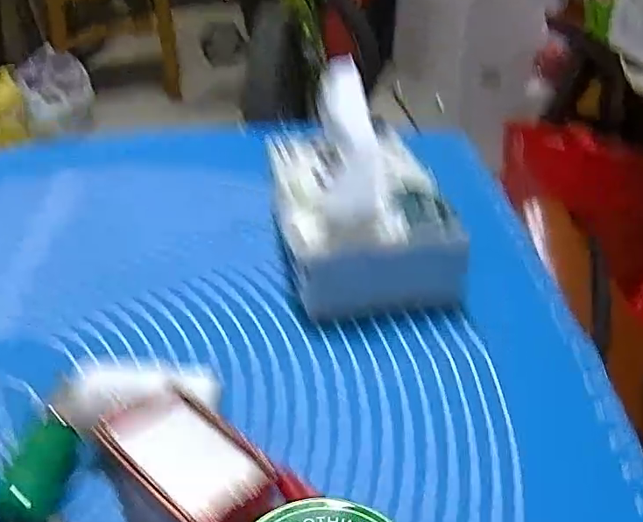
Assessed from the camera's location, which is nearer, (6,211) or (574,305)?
(6,211)

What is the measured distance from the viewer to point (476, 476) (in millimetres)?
272

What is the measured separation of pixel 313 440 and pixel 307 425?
0.42 inches

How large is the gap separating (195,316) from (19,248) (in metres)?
0.163

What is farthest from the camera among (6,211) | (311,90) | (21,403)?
(311,90)

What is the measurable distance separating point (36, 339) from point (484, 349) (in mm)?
250

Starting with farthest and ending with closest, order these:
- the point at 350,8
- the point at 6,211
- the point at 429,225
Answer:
the point at 350,8, the point at 6,211, the point at 429,225

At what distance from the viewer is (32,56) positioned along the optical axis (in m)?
1.778

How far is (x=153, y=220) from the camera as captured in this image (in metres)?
0.454

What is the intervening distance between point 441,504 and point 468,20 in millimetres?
1292

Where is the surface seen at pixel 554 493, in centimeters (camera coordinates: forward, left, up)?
(26.4, -10.4, -9.9)

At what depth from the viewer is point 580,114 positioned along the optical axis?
1.171 meters

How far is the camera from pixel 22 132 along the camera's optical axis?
1608 mm

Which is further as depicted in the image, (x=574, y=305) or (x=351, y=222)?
(x=574, y=305)

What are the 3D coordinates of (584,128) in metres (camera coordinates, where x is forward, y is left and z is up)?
(1.165, -0.490, 0.271)

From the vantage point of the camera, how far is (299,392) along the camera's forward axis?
315 millimetres

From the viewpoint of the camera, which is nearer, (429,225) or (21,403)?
(21,403)

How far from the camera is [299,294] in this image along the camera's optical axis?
1.245 ft

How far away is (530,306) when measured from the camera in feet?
1.239

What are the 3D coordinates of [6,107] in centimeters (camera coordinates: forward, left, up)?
(155.7, 80.8, 44.1)

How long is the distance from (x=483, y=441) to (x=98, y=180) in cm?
36.9

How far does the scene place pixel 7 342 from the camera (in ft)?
1.136

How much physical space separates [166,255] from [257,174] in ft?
0.408
